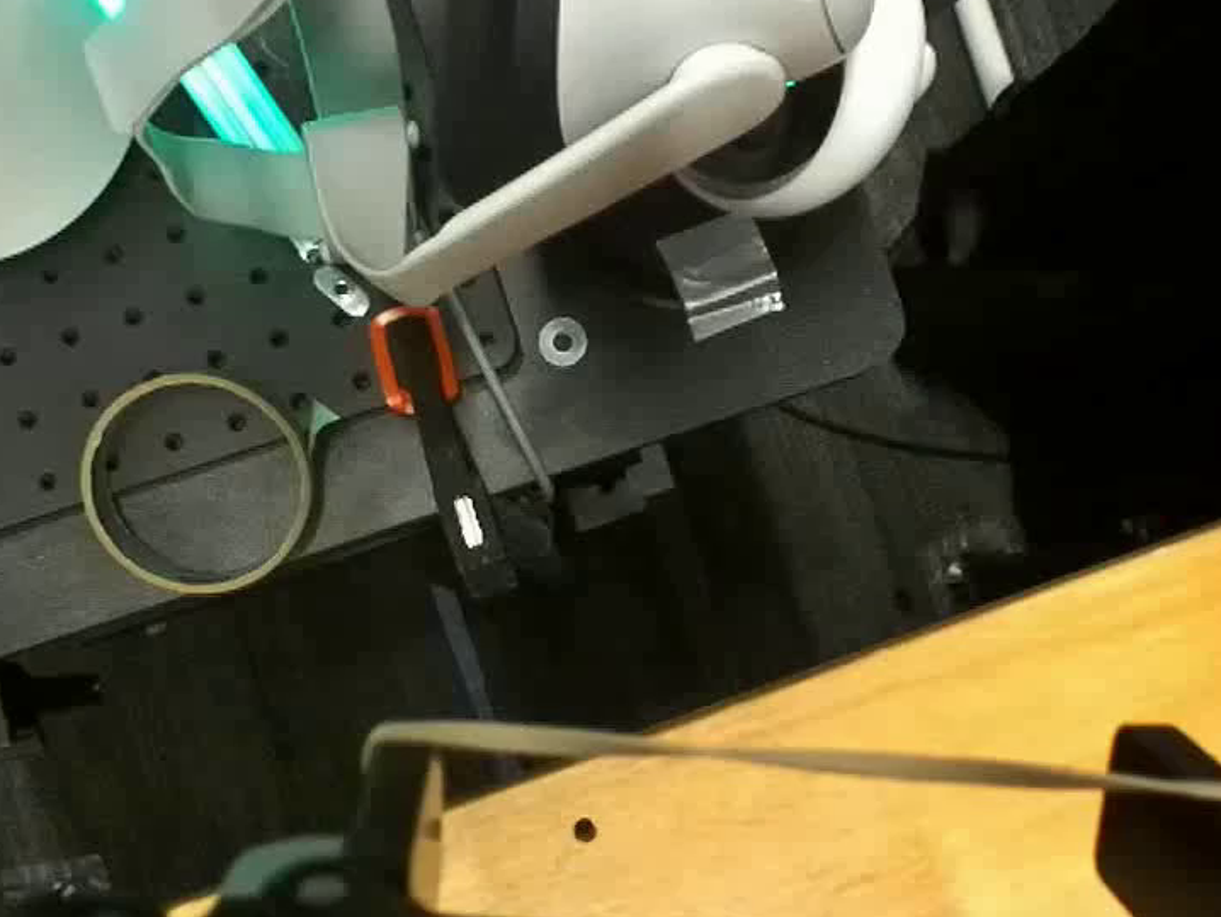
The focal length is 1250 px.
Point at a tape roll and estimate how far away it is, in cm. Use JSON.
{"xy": [193, 580], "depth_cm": 50.9}
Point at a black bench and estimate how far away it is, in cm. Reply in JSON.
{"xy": [5, 373], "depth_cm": 50.5}
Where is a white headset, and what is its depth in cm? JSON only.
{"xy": [638, 165], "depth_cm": 33.7}
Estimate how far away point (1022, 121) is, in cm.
124.7
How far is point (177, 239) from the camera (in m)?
0.508
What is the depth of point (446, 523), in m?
0.497
